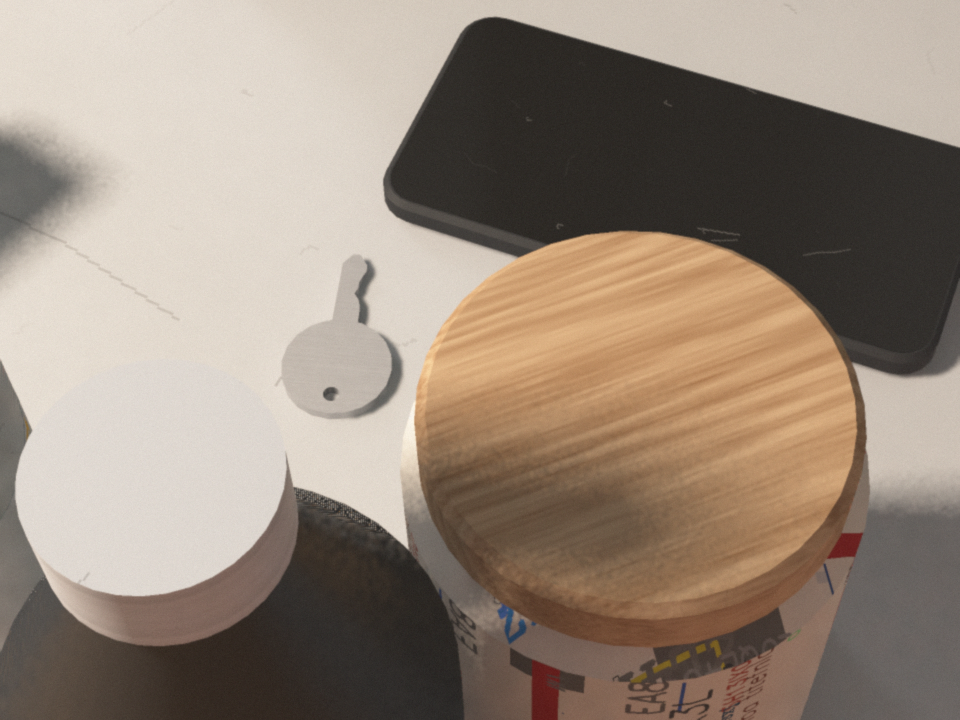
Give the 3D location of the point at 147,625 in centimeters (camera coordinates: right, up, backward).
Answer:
(-3.7, -2.9, -20.3)

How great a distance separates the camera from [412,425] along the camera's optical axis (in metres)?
0.337

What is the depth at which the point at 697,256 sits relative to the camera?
1.093ft

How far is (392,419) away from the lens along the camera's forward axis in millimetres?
444

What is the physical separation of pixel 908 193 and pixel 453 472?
0.664 feet

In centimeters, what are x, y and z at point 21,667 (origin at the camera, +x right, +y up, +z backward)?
(-6.0, -4.0, -24.1)

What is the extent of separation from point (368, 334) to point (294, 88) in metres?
0.085

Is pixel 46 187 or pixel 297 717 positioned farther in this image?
pixel 46 187

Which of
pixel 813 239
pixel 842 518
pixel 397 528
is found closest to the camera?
pixel 842 518

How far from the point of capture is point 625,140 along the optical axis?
47.8cm

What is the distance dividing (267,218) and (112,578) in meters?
0.285

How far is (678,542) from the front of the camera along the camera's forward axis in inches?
11.90

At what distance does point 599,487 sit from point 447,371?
0.113ft

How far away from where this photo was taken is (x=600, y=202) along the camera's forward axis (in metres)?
0.467

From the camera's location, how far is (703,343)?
1.060 ft

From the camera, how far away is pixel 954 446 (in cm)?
43.7
